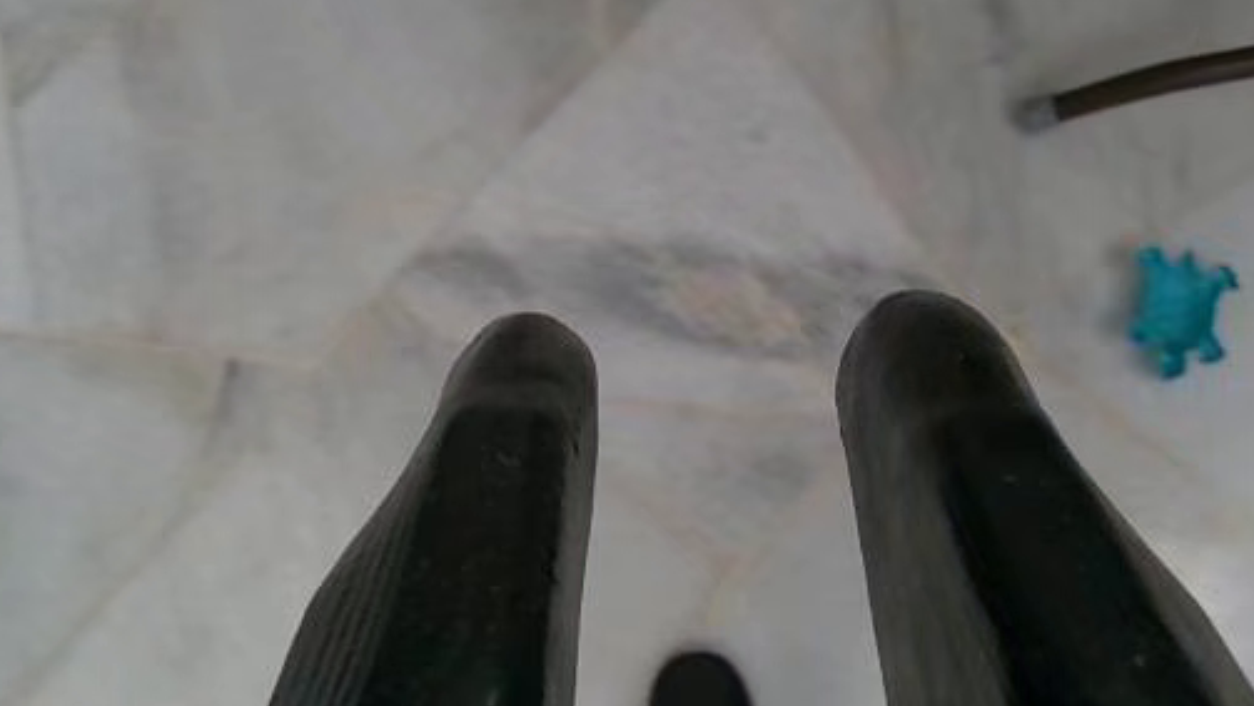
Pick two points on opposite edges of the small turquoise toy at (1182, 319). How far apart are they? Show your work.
True span ≈ 8.7 cm
Edge pixels: (1177, 374), (1189, 252)
Span in pixels = √((1189 − 1177)² + (374 − 252)²) = 123 px
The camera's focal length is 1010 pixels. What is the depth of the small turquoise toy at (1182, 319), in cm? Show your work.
Distance from the camera = focal length × true span ÷ span in pixels = 1010 × 8.7 ÷ 123 = 71.4 cm
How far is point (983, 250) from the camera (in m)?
0.719
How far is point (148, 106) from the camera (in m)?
0.778
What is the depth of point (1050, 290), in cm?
71.1
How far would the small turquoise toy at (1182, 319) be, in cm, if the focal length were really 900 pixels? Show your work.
Distance from the camera = focal length × true span ÷ span in pixels = 900 × 8.7 ÷ 123 = 63.7 cm
